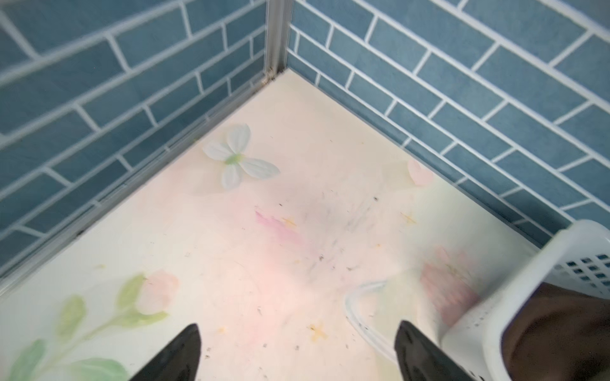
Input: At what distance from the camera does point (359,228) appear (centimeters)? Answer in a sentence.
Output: The z-distance from the camera to point (359,228) is 32.6 centimeters.
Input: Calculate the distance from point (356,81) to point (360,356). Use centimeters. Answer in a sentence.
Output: The 3D distance between point (356,81) and point (360,356) comes to 41.0 centimeters.
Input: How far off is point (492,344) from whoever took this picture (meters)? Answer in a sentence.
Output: Seen from the camera, point (492,344) lies at a depth of 0.196 meters.
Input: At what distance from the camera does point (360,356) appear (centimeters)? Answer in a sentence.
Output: Along the camera's viewing axis, point (360,356) is 25.9 centimeters out.
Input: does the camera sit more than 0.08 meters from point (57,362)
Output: yep
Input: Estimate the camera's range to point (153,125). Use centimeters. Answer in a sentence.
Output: In this image, the depth of point (153,125) is roughly 31.7 centimeters.
